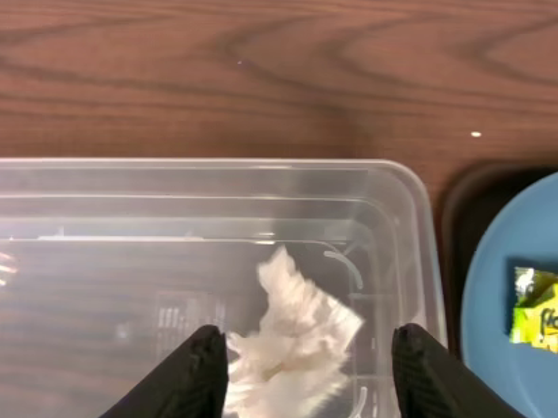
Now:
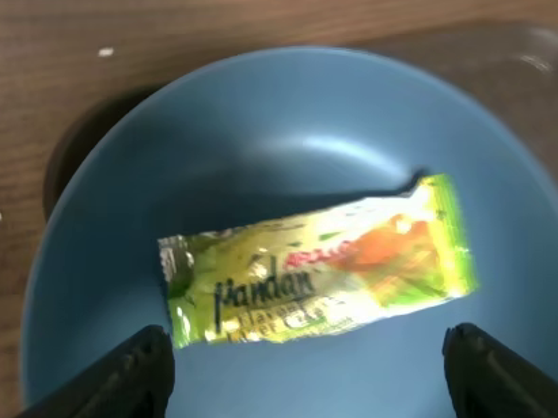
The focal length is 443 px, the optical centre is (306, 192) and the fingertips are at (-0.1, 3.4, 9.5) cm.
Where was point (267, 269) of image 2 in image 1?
out of view
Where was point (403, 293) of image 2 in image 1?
out of view
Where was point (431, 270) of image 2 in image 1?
out of view
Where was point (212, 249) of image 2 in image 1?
[555, 285]
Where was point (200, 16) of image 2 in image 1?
[540, 120]
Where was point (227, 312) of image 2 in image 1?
[549, 330]
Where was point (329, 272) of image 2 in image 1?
out of view
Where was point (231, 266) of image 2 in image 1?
out of view
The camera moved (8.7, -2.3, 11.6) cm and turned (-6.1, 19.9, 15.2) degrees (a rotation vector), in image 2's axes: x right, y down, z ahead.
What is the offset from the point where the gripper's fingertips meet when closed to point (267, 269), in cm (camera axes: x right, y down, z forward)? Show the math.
Match in image 1: out of view, so can't triangulate
Estimated depth ~ 17.7 cm
Right of the camera = (x - centre x) * depth / focal length = (267 - 306) * 17.7 / 443 = -1.6 cm
Down from the camera = (y - centre y) * depth / focal length = (269 - 192) * 17.7 / 443 = 3.1 cm
From the fingertips = (right, down, depth) - fingertips = (-1.6, 3.1, 17.7) - (-0.1, 3.4, 9.5) = (-1.5, -0.3, 8.2) cm
Between the fingers? no
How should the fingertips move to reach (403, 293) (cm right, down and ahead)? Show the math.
Match in image 1: out of view, so can't triangulate
Estimated depth ~ 18.5 cm
Right of the camera = (x - centre x) * depth / focal length = (403 - 306) * 18.5 / 443 = 4.1 cm
Down from the camera = (y - centre y) * depth / focal length = (293 - 192) * 18.5 / 443 = 4.2 cm
From the fingertips = (right, down, depth) - fingertips = (4.1, 4.2, 18.5) - (-0.1, 3.4, 9.5) = (4.2, 0.8, 9.0) cm
Between the fingers? no
